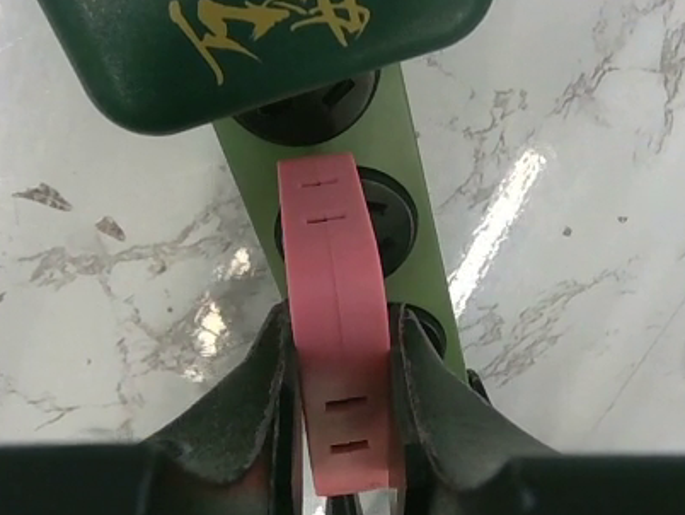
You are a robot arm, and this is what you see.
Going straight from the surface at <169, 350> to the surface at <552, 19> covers 16.2 cm.
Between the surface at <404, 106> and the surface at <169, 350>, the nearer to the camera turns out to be the surface at <404, 106>.
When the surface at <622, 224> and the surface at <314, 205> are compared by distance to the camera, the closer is the surface at <314, 205>.
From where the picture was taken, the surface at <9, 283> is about 20.0 cm away.
